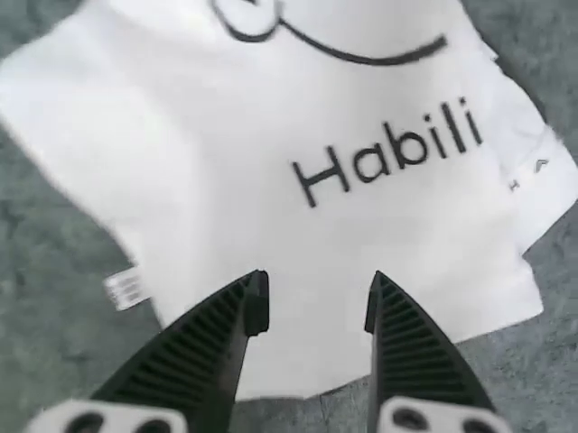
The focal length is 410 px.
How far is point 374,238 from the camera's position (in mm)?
221

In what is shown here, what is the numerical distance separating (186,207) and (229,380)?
0.406ft

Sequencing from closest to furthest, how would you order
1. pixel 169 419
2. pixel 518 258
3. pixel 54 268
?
1. pixel 169 419
2. pixel 54 268
3. pixel 518 258

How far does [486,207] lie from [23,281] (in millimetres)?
245

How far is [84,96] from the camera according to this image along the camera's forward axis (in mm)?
199

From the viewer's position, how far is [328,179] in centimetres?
21.5

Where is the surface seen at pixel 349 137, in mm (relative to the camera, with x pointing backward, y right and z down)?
(-214, 28, -42)

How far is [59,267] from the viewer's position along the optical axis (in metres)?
0.204

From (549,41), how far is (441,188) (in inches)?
4.20

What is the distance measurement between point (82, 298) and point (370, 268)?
150 millimetres

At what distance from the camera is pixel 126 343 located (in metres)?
0.210

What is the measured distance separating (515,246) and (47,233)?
0.251 metres

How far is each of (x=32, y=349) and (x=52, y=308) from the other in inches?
0.93

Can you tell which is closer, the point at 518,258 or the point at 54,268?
the point at 54,268

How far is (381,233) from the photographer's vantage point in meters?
0.221

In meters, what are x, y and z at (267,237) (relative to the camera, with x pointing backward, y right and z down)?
(-0.213, -0.015, 0.011)

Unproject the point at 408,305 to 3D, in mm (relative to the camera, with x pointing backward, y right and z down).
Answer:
(-113, 31, 25)

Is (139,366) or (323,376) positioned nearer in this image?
(139,366)

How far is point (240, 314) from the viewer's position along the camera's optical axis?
0.112m

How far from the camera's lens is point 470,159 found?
0.734 feet

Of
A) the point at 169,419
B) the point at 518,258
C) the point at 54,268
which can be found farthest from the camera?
the point at 518,258

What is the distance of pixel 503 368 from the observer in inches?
9.41
